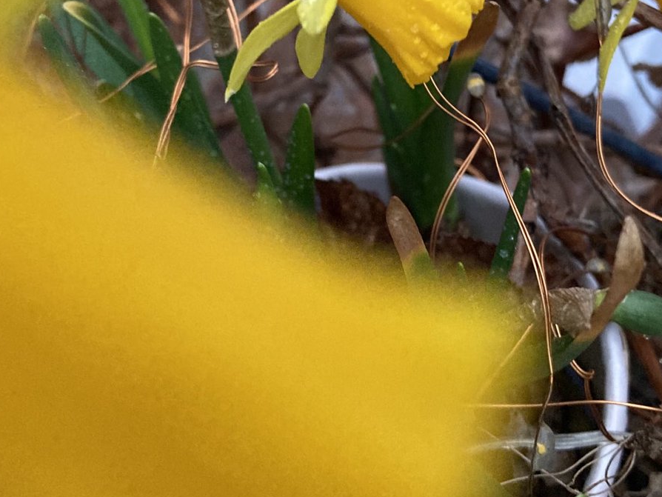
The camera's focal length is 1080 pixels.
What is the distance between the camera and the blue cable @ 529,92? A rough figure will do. 29 centimeters
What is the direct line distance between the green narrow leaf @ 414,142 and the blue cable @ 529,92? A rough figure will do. 4 centimeters
